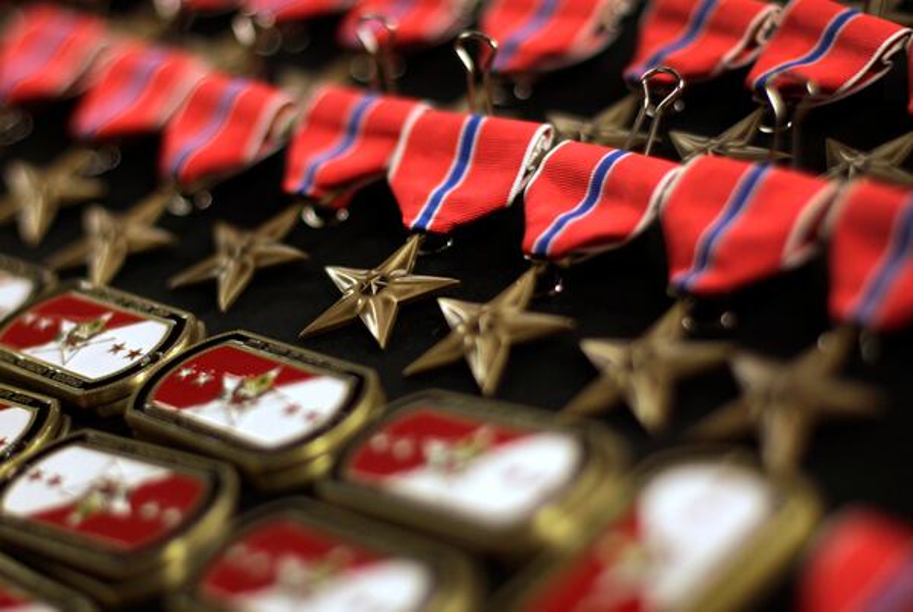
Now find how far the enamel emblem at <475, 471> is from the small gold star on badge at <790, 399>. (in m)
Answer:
0.06
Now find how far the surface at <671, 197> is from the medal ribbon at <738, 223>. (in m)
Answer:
0.02
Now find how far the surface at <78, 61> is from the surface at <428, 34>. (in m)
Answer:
0.12
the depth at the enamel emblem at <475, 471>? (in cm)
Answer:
33
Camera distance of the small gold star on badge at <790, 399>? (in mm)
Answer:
323
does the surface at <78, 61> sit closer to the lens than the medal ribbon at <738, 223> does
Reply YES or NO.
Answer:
NO
